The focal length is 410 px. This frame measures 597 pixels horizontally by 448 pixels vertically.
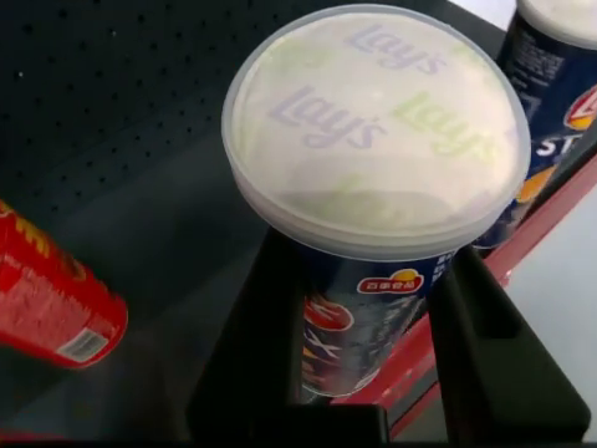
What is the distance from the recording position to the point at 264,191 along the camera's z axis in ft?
0.26

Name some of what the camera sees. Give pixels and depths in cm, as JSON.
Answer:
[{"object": "can", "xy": [377, 162], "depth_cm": 7.9}]

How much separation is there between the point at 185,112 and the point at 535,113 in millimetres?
330

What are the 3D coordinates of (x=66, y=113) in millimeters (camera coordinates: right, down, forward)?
(-196, -93, 367)

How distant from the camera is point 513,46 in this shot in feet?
0.72

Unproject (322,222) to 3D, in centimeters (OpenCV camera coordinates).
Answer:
(0.5, 0.0, 7.8)

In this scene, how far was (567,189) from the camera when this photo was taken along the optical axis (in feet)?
1.26

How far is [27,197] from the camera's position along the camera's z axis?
1.291ft

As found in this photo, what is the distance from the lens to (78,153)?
1.296 feet

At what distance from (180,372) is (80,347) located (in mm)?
74

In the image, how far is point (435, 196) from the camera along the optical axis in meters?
0.08

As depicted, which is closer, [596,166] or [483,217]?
[483,217]

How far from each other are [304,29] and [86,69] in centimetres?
32.0

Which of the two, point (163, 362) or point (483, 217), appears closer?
point (483, 217)

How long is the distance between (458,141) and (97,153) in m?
0.40

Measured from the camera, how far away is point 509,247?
1.171 ft

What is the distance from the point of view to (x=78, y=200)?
424mm

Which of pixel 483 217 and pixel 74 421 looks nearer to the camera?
pixel 483 217
